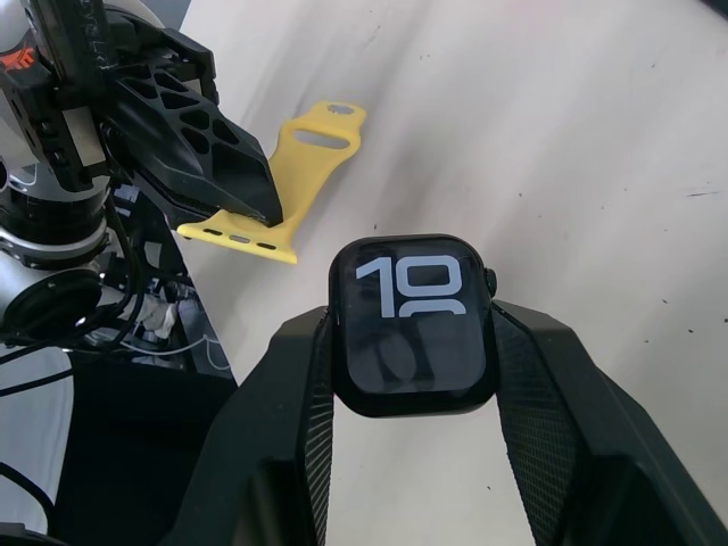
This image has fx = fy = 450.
Distance, the point at 421,154 to the point at 18,251 in inches? Answer in a sentence.
The 3D distance between the point at 421,154 and the point at 18,251 comes to 9.8 inches.
I need to know which is nearer the camera, the point at 655,118 or the point at 377,17. Answer in a sentence.
Between the point at 655,118 and the point at 377,17, the one closer to the camera is the point at 655,118.
Estimate the distance that separates the point at 226,155 and the point at 344,390. Give it in inches. Answer in a sentence.
As the crow flies, the point at 226,155 to the point at 344,390 is 2.9 inches.
Between the point at 421,154 and the point at 18,251, what's closest to the camera? Answer in a sentence.
Comparing how far the point at 421,154 and the point at 18,251 are from the camera, the nearer is the point at 421,154.
Which one is deeper in the image, the point at 226,155 or the point at 414,145? Answer in a sentence.
From the camera's viewpoint, the farther of the point at 414,145 and the point at 226,155 is the point at 414,145.
